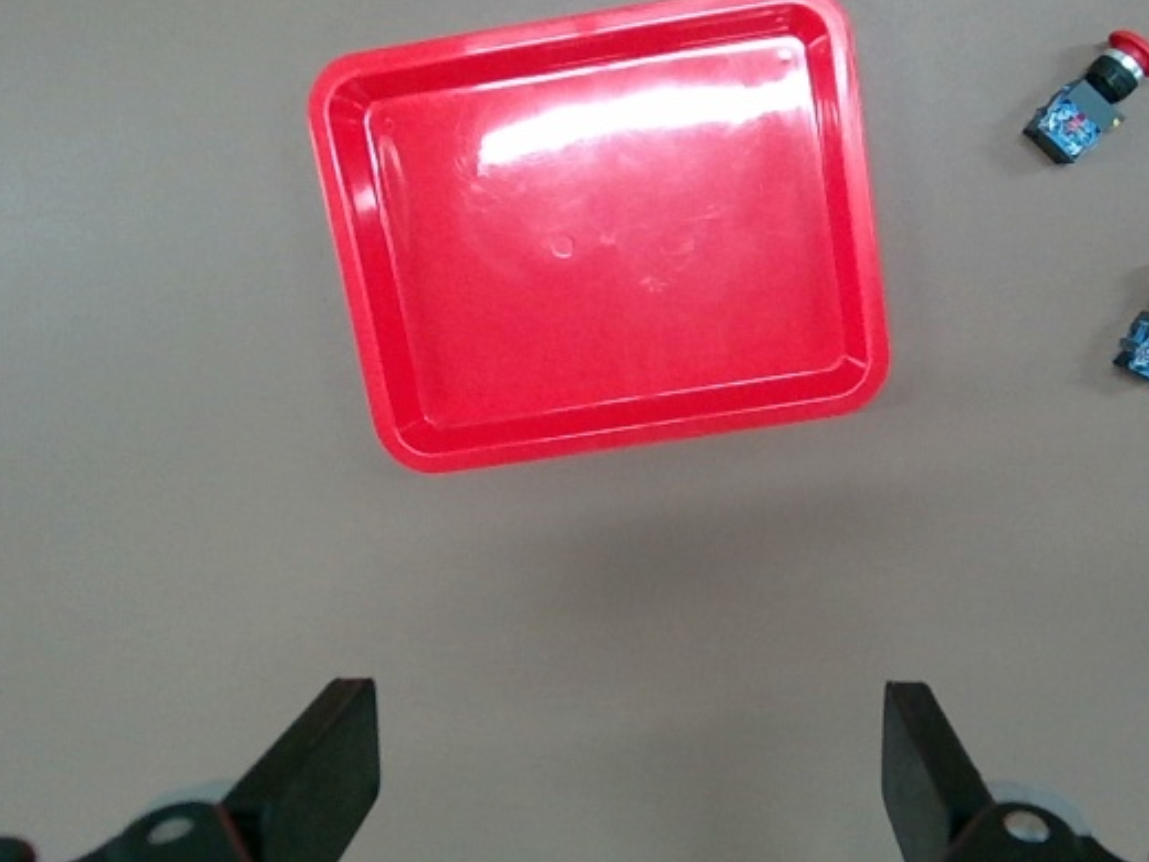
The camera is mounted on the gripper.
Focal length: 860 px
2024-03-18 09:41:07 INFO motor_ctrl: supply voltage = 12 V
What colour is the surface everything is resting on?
Grey
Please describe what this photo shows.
A shiny, empty tray lies on a plain surface, with two dark gripper fingers reaching in from the bottom edge. On the right there is a push-button switch with a blue and black body, and part of another blue and black object is cut off by the edge of the photo.
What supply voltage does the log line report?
The log line reports a supply voltage of 12 V.
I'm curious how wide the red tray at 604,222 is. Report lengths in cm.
33.2
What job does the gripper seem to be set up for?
It looks set up to pick up the small parts and put them in the tray, though nothing is being held yet.
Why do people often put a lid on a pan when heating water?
A lid keeps the heat in, so the water boils sooner.
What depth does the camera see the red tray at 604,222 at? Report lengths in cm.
55.4
